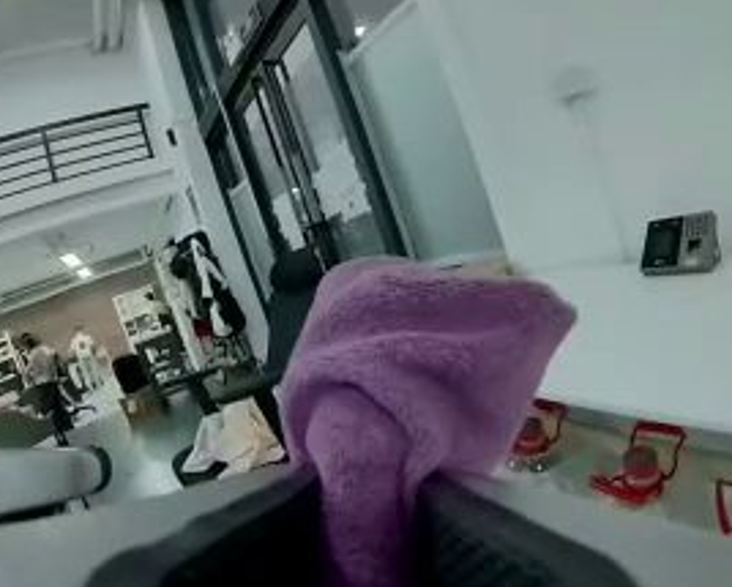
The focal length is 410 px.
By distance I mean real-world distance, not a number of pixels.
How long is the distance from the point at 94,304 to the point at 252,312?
241.2cm

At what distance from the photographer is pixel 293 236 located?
320.6 cm

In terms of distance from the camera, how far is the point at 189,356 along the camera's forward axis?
14.445 ft

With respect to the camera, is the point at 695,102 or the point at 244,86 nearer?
the point at 695,102

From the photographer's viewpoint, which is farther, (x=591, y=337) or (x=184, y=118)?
(x=184, y=118)

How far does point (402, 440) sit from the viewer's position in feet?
0.327

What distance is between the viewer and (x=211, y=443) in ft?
4.683

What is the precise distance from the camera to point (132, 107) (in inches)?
171.50

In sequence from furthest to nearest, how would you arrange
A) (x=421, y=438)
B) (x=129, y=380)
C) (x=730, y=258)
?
(x=129, y=380), (x=730, y=258), (x=421, y=438)

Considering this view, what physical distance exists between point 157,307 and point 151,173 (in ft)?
5.343

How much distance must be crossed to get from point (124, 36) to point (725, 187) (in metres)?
6.198

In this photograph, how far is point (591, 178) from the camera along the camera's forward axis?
3.364 feet

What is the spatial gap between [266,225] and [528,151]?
2.748 m

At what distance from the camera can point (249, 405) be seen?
144.7 cm

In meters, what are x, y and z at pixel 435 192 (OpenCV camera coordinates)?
(0.345, -0.498, 1.987)

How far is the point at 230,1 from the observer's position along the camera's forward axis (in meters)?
3.011

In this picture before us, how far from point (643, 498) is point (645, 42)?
97.5cm

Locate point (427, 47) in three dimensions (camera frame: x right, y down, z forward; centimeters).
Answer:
(28.0, -110.0, 166.7)

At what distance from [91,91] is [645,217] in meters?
5.718

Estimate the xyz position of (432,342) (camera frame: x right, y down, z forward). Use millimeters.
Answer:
(17, 12, 104)

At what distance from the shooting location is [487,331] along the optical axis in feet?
0.352

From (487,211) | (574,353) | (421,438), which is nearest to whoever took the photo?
(421,438)

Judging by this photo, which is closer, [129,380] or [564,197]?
[564,197]
